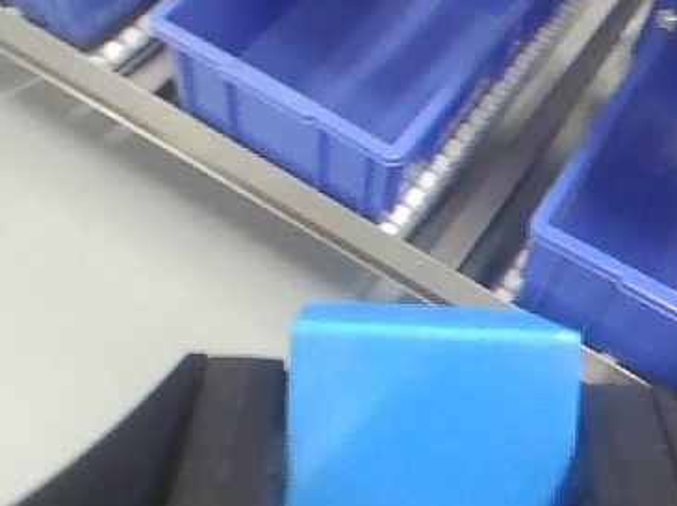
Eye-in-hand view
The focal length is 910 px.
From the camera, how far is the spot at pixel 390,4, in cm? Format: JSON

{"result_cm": 127.7}

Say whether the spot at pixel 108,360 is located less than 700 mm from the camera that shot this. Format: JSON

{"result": false}

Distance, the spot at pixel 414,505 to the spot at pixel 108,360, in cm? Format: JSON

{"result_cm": 104.0}

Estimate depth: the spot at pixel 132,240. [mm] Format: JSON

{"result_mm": 1159}

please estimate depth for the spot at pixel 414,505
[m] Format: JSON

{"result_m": 0.110}

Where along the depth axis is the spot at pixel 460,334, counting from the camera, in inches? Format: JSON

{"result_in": 4.1}

